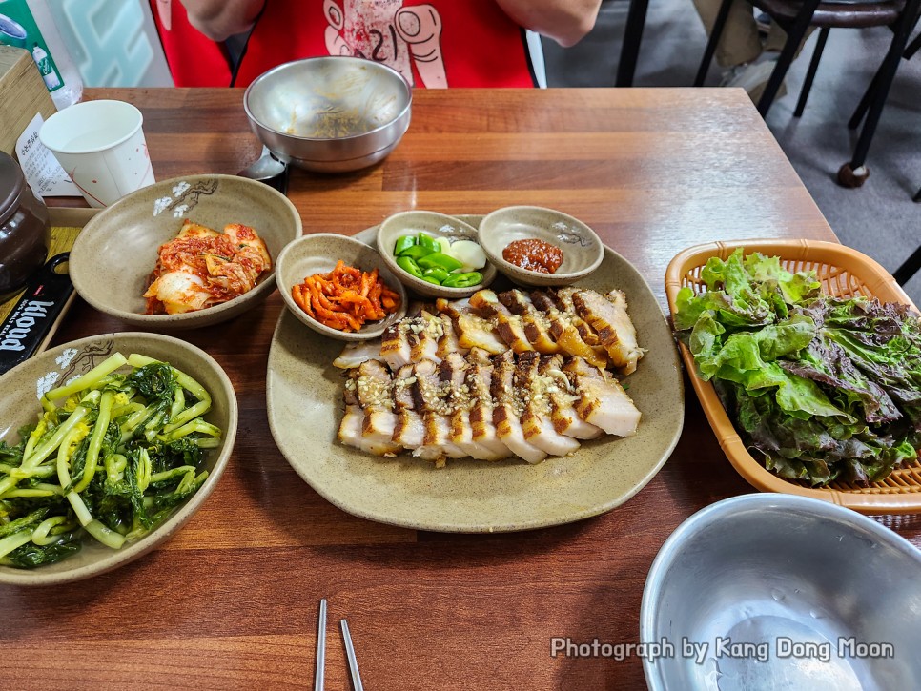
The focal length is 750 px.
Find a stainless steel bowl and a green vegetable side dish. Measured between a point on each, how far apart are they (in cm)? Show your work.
Stainless steel bowl: at (329, 111), depth: about 70.6 cm
Green vegetable side dish: at (440, 260), depth: about 54.7 cm
Difference in the image plane: about 19.3 cm
Depth difference = 70.6 - 54.7 = 15.9 cm
Total distance = sqrt(difference in the image plane^2 + depth difference^2) = sqrt(19.3^2 + 15.9^2) = 25.0 cm
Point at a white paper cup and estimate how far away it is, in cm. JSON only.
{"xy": [100, 149], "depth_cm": 55.2}
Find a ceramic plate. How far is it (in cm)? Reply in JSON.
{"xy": [466, 477], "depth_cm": 46.4}
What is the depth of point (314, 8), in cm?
76.1
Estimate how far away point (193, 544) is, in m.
0.437
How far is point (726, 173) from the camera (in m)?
0.679
